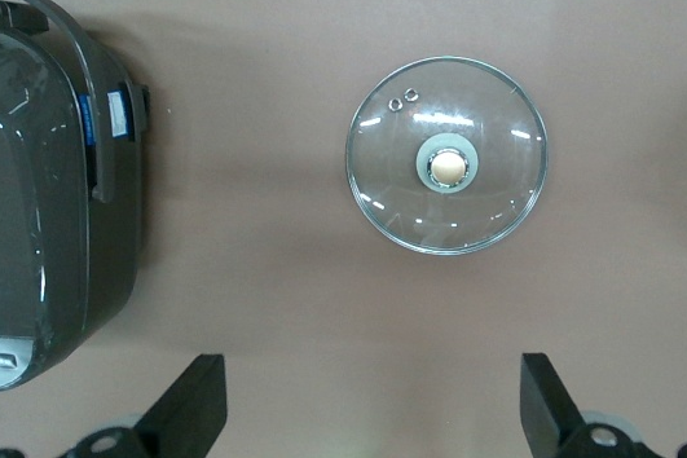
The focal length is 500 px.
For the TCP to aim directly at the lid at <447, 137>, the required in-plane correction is 6 centimetres right and 7 centimetres up.
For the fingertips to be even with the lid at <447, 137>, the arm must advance 42 centimetres.
